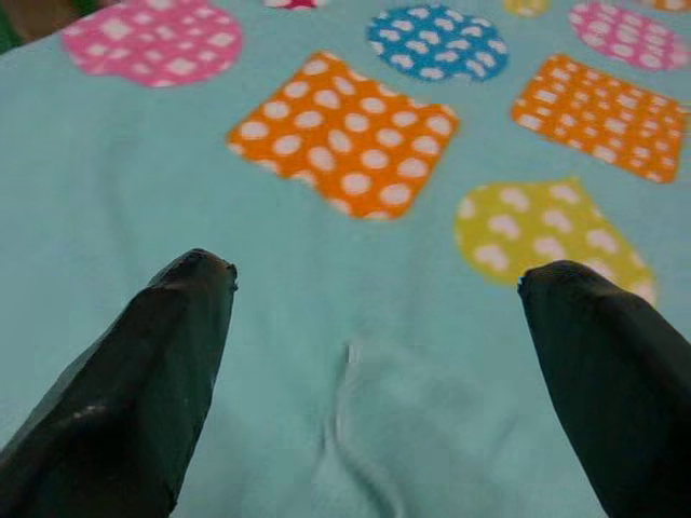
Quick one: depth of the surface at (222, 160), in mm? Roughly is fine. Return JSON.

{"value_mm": 285}

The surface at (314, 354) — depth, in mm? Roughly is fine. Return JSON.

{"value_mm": 214}

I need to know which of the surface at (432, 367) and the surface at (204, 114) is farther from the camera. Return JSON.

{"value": "surface at (204, 114)"}

